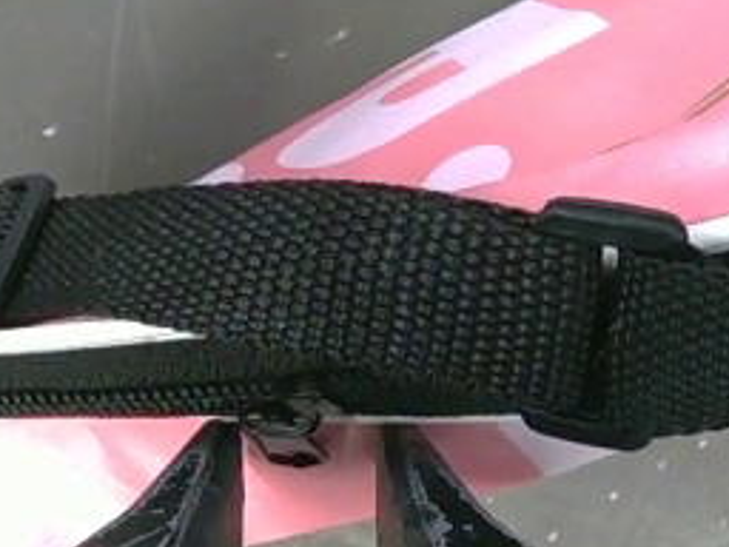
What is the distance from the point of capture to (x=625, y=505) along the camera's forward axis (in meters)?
0.319

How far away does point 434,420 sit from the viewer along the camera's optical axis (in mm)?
136

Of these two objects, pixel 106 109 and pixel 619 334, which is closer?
pixel 619 334

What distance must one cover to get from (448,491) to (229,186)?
0.047 meters

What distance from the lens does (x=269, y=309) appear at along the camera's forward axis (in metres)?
0.128

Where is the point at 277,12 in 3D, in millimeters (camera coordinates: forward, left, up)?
(351, 27, 82)

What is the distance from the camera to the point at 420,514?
110 millimetres

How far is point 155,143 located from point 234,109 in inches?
1.09

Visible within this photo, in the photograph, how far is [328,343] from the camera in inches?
4.98

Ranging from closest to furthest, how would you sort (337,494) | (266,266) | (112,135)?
(266,266), (337,494), (112,135)

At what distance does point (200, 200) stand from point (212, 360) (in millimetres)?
20

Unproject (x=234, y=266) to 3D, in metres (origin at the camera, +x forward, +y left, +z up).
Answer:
(0.131, 0.015, 0.001)

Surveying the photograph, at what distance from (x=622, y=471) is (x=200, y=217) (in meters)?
0.216

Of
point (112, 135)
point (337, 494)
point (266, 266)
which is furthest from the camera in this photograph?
point (112, 135)

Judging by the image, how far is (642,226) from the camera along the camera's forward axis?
13.6 centimetres

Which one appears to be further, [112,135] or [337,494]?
[112,135]

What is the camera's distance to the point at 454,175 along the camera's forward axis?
180mm

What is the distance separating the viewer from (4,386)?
14.4 centimetres

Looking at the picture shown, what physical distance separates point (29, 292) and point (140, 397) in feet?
0.067

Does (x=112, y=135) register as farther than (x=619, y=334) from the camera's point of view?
Yes

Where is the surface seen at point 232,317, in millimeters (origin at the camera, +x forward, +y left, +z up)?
(130, 15, -5)

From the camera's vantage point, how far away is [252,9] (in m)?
0.353

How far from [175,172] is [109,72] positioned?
0.040 m
